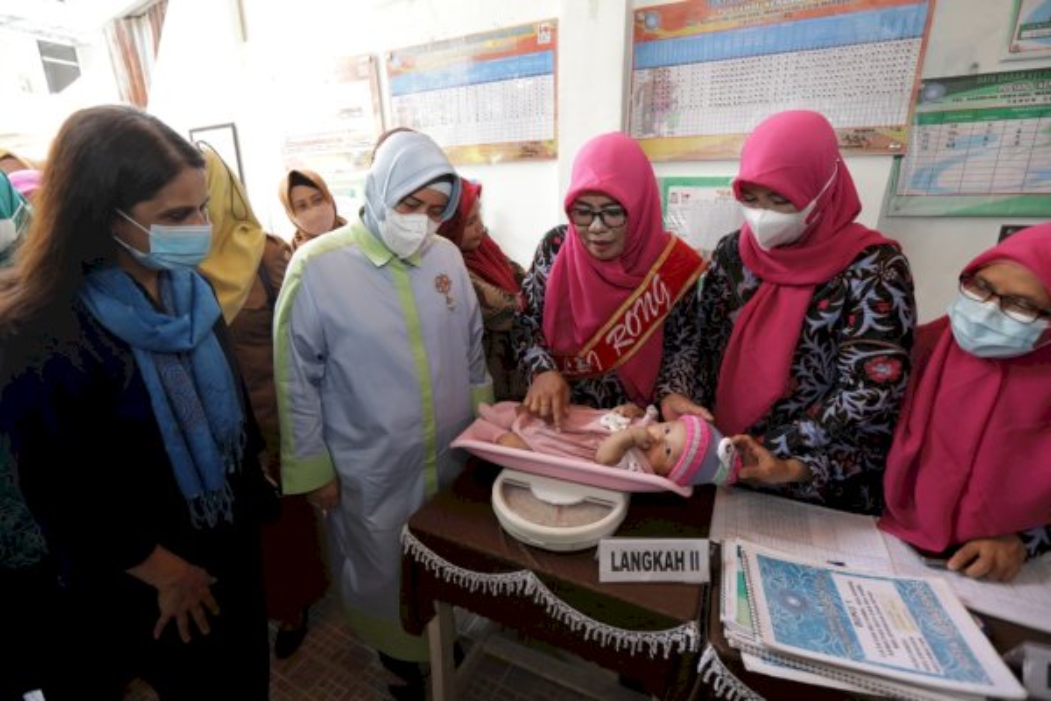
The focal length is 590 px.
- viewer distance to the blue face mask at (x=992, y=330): 972 mm.
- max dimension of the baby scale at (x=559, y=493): 458 mm.
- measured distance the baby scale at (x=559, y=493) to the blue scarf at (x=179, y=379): 720 mm.
